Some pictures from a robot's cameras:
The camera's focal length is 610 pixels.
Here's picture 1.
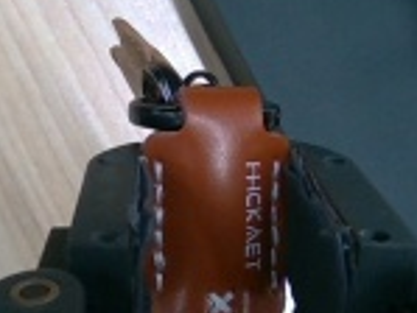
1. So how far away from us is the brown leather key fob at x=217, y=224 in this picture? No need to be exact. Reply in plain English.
8 centimetres or so.
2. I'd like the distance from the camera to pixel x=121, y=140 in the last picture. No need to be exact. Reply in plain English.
I'd say 25 centimetres.
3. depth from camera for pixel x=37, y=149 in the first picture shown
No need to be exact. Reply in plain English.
24 centimetres from the camera.
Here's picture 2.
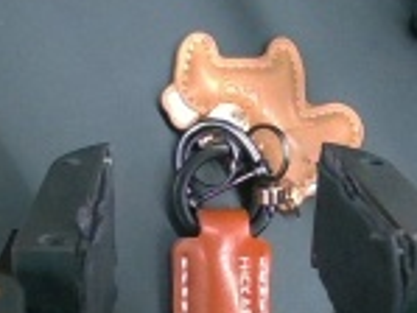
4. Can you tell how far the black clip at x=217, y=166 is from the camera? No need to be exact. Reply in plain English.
Around 17 centimetres.
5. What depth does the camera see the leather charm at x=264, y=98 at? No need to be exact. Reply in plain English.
Roughly 17 centimetres from the viewpoint.
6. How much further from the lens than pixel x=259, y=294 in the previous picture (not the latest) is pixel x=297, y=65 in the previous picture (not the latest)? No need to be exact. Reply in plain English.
Approximately 17 centimetres.
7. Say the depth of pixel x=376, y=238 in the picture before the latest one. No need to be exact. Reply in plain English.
I'd estimate 7 centimetres.
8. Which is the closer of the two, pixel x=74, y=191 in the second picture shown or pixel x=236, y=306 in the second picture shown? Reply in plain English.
Pixel x=74, y=191 in the second picture shown sits closer.
